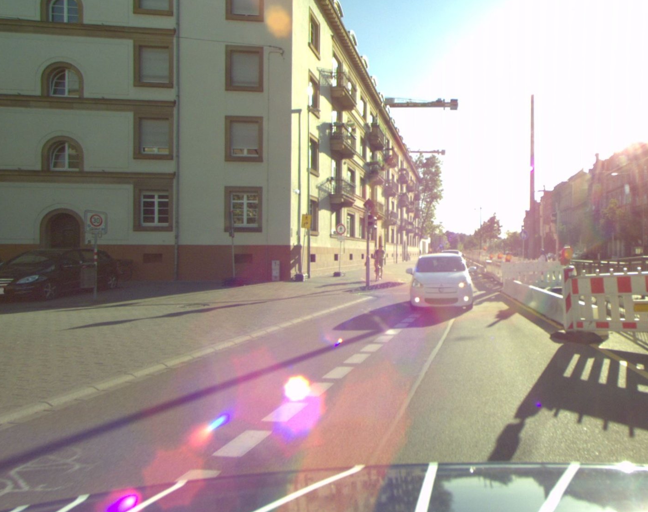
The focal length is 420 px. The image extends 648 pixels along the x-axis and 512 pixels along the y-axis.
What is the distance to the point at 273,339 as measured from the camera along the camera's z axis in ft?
29.1

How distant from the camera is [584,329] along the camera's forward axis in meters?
6.25

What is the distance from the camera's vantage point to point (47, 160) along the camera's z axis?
2166cm

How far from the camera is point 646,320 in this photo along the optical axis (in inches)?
208

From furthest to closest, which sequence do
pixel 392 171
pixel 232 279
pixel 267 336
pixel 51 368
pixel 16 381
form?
1. pixel 392 171
2. pixel 232 279
3. pixel 267 336
4. pixel 51 368
5. pixel 16 381

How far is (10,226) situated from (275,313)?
1548 cm

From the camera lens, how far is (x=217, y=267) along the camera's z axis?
20.5 m

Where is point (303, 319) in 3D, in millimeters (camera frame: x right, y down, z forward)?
(-334, 1566, 10849)

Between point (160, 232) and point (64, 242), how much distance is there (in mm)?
4223

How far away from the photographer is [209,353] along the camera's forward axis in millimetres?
7756

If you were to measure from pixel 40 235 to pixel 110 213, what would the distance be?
293 cm

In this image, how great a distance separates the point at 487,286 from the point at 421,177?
199ft

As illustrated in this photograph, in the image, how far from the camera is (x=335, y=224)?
1057 inches

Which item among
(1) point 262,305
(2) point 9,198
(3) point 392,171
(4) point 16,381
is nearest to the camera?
(4) point 16,381

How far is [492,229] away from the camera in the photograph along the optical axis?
4499 cm

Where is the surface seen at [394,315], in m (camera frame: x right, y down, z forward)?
(1.89, 1.55, 10.69)

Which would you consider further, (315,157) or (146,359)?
(315,157)

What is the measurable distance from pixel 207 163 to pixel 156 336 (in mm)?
12444

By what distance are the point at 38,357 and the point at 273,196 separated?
12.8 m

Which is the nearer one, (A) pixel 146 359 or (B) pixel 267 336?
(A) pixel 146 359

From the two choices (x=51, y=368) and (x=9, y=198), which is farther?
(x=9, y=198)

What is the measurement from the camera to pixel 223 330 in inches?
386

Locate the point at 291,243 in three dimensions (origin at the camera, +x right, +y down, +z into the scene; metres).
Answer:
(-1.18, -0.56, 19.96)
